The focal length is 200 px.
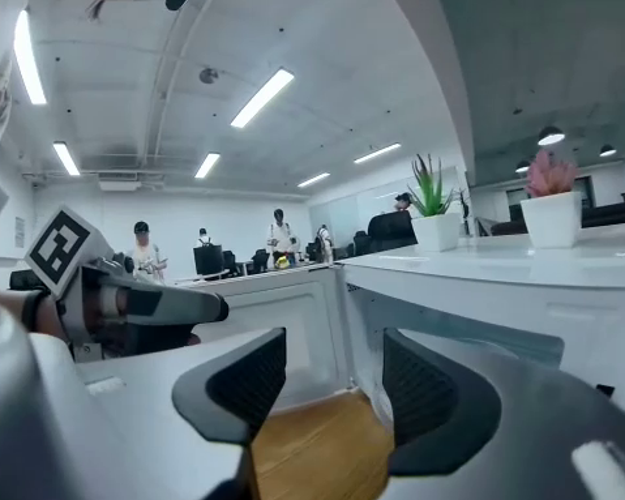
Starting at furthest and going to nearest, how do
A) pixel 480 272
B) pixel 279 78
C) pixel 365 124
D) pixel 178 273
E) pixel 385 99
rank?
1. pixel 178 273
2. pixel 365 124
3. pixel 385 99
4. pixel 279 78
5. pixel 480 272

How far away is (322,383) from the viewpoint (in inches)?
12.51

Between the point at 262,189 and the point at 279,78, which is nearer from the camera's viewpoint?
the point at 279,78

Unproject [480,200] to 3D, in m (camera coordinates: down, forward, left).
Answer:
(-1.187, 3.807, -4.158)

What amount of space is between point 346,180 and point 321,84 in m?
2.969

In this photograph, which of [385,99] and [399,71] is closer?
[399,71]

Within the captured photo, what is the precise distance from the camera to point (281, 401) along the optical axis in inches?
12.03

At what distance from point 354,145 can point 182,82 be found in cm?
380.3

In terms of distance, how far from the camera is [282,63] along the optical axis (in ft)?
6.609

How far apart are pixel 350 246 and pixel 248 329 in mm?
5075

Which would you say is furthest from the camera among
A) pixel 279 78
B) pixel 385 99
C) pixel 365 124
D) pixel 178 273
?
pixel 178 273

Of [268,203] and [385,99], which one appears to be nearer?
[385,99]

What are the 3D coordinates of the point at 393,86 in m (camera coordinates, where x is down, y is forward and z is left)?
(-2.704, 2.493, -1.289)

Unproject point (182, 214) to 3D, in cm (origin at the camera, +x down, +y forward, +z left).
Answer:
(-79.2, 429.9, 312.6)

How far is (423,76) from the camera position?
85.77 inches

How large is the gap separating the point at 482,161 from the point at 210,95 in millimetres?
5738

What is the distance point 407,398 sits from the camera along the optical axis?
6.6 centimetres

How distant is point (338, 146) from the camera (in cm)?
445.1

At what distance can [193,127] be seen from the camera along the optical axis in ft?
9.704

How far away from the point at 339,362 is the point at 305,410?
0.112 meters

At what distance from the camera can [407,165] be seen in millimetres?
4358

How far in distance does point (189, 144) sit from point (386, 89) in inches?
152.61

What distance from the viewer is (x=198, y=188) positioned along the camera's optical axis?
459.1 cm
